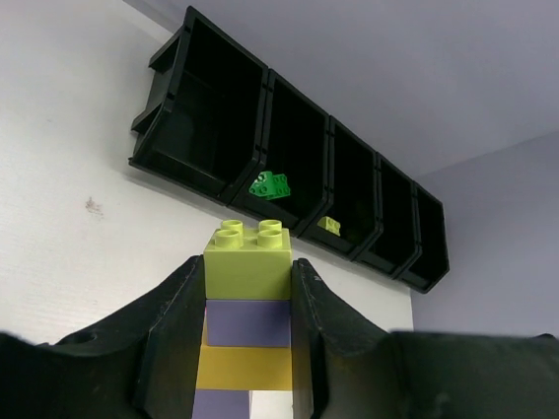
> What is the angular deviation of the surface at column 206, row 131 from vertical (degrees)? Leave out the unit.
88
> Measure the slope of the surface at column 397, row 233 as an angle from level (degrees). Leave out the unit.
88
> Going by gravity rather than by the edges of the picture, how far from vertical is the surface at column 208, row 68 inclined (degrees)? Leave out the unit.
1
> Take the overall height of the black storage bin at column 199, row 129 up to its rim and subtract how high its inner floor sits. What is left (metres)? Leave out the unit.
0.078
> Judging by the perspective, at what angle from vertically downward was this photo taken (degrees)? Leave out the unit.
49
